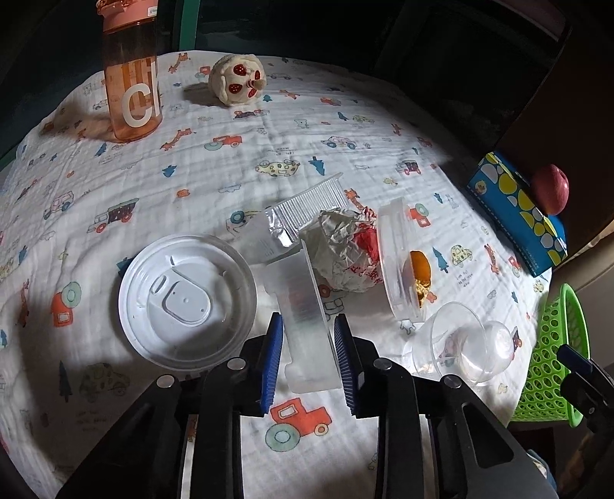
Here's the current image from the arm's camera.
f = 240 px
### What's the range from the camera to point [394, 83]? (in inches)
Roughly 23.3 inches.

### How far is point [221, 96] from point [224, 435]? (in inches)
Looks like 14.6 inches.

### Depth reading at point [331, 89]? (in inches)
The depth is 16.3 inches.

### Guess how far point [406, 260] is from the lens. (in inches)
Close to 4.9 inches.

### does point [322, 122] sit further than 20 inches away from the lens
No.

